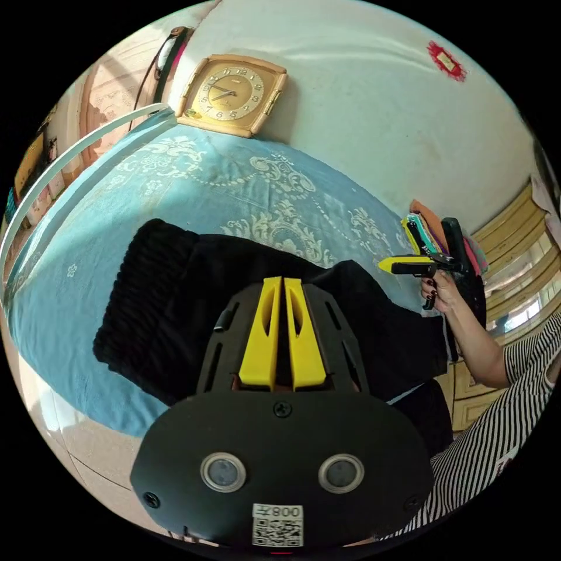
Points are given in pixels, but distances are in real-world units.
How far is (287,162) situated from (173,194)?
0.572 metres

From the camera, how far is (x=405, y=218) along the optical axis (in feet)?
3.666

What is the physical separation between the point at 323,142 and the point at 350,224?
2.119 ft

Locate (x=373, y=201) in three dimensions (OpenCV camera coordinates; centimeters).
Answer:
(62.9, -58.1, 97.2)

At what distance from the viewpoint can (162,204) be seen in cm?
32.0

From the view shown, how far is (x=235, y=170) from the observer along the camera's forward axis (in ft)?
1.602

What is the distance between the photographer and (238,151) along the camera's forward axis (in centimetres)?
55.6

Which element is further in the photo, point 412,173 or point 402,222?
point 402,222

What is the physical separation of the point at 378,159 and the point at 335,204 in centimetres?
68.0

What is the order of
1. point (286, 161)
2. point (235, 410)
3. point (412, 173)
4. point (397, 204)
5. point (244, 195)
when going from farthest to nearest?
point (397, 204) > point (412, 173) > point (286, 161) > point (244, 195) > point (235, 410)

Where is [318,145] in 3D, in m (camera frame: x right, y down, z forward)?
(0.214, -0.880, 0.805)

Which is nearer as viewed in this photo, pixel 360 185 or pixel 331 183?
pixel 331 183

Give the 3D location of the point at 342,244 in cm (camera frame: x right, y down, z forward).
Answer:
(21.3, -14.6, 56.8)

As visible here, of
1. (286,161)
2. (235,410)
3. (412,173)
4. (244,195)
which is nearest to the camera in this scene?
(235,410)

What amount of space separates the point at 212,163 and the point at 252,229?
33.9cm

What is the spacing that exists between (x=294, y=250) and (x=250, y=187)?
0.269m

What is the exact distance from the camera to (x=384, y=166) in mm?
865

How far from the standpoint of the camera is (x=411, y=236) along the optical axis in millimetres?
1045

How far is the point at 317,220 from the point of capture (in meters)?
0.557

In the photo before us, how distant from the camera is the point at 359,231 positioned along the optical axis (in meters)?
0.673

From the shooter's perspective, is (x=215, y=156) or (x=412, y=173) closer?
(x=215, y=156)

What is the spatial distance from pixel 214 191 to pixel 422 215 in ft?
4.890

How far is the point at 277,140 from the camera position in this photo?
0.780m
